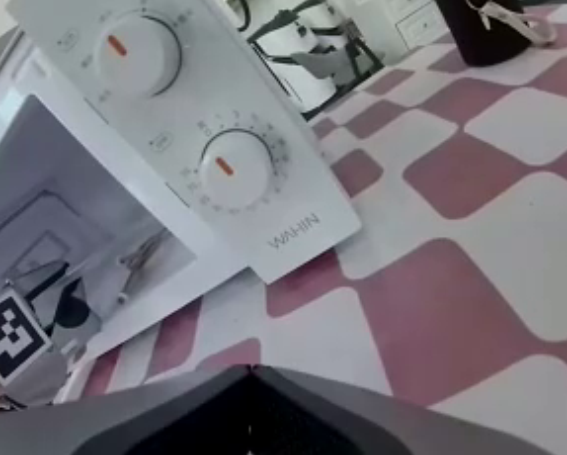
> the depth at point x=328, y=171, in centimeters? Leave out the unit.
16.7
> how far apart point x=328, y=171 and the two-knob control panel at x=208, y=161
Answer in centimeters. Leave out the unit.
6.8
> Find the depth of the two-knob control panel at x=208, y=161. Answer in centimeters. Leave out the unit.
14.0
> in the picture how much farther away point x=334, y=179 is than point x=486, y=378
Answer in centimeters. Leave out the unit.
7.7
